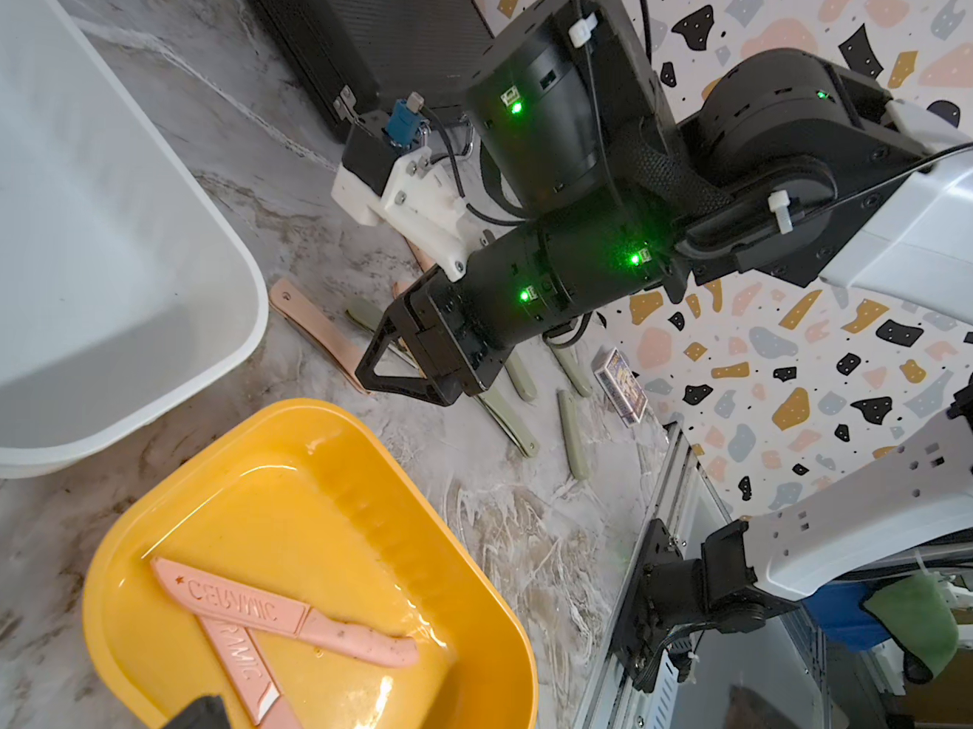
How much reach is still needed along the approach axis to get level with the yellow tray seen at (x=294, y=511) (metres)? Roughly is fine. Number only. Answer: 0.19
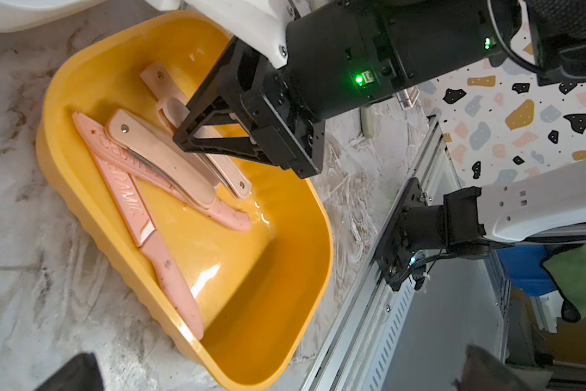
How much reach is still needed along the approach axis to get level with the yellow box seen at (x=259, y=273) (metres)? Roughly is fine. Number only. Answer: 0.20
